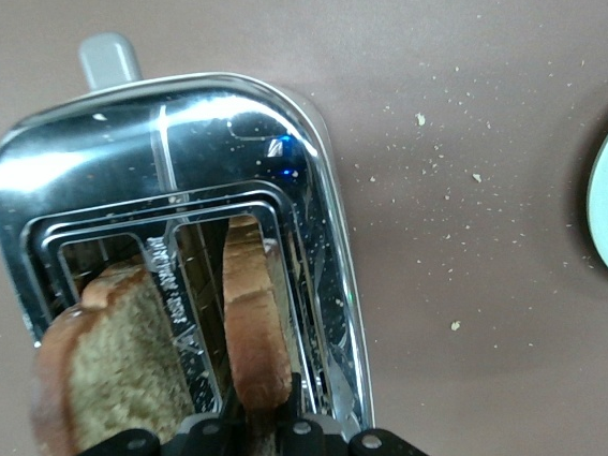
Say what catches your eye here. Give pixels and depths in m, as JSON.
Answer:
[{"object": "bread slice", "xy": [256, 320], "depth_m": 0.142}]

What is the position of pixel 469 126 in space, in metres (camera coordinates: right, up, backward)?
(0.128, 0.079, -0.327)

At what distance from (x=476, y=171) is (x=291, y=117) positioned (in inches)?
9.00

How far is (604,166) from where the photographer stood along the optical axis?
319 millimetres

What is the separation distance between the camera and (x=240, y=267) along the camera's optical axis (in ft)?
0.530

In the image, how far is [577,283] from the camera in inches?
14.20

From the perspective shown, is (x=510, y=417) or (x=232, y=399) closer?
(x=232, y=399)

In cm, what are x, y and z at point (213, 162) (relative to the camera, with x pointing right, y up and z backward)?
(-3.4, 2.5, -15.8)

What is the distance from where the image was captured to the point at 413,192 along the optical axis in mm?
344

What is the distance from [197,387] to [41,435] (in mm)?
64

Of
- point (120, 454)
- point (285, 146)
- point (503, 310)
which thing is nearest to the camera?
point (120, 454)

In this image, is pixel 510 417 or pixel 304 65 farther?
pixel 510 417

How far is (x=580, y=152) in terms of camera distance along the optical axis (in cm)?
32.9

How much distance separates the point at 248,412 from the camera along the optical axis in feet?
0.431

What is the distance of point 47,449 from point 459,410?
36.8cm

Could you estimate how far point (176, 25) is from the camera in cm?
31.3

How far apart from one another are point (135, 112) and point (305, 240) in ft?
0.266

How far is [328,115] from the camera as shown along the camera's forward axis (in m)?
0.329
